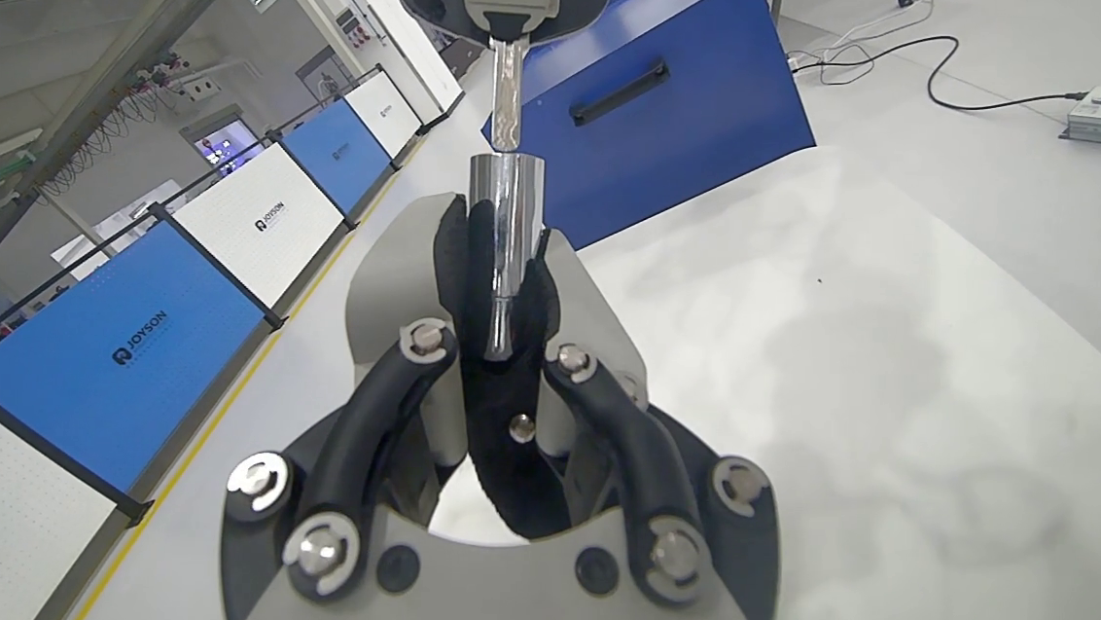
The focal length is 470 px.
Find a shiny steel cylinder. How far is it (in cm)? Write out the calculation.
Pixel: (506, 178)
Endpoints: (506, 153), (506, 358)
Span in pixels = 358 - 153 = 205 px
Physical span ≈ 4.8 cm
Depth = focal length * physical span / span in pixels = 470 * 4.8 / 205 = 11.0 cm
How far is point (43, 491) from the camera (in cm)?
209.6
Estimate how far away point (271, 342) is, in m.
3.281
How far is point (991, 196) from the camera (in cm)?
103.5
